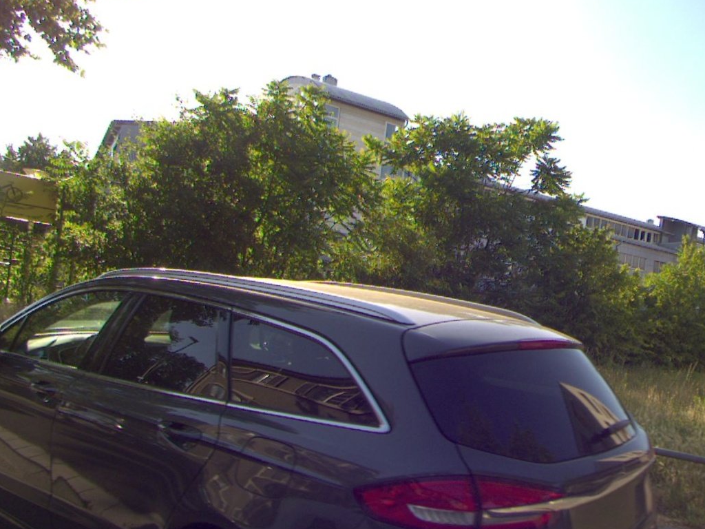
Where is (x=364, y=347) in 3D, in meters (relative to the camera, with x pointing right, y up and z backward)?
(0.04, -0.27, -2.29)

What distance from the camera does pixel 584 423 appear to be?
2249 mm

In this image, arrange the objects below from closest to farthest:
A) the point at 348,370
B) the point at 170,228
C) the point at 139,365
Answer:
1. the point at 348,370
2. the point at 139,365
3. the point at 170,228

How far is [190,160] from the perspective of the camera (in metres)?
19.6

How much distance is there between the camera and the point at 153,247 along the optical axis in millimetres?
17708

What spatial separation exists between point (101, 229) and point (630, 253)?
58.1 m

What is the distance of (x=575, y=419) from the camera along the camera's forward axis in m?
2.31

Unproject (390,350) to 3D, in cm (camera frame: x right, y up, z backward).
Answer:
(13, -28, -227)

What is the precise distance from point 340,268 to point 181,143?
5231 mm

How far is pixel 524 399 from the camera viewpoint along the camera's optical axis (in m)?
2.14

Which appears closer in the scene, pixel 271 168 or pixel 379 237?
pixel 271 168

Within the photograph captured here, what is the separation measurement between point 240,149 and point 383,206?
617 cm

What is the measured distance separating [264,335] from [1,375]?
171 cm

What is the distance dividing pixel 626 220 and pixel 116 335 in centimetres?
7254

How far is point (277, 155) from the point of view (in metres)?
20.7

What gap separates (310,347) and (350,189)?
60.2 feet

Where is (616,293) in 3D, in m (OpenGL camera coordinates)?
(11.85, -1.16, -29.20)

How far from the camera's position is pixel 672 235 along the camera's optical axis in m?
71.2

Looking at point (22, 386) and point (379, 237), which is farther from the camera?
point (379, 237)

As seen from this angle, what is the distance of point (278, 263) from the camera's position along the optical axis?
68.3 feet

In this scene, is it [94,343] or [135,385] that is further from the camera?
[94,343]

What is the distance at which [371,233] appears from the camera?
22106mm

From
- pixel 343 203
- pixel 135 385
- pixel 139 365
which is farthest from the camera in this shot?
pixel 343 203
